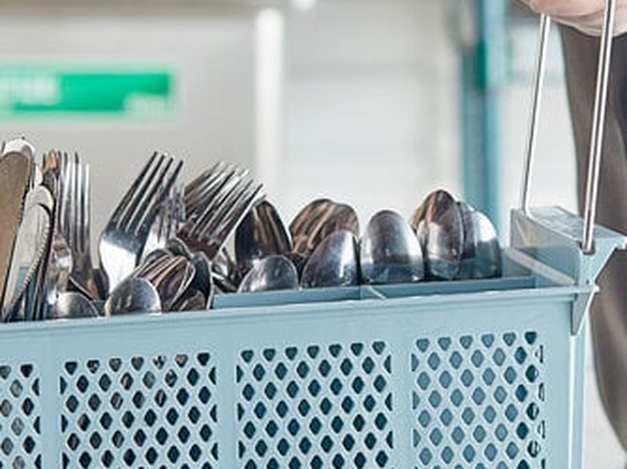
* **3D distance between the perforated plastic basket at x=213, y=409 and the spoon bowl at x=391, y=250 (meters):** 0.18
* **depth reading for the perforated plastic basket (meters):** 1.57
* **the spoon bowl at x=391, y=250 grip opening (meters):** 0.04
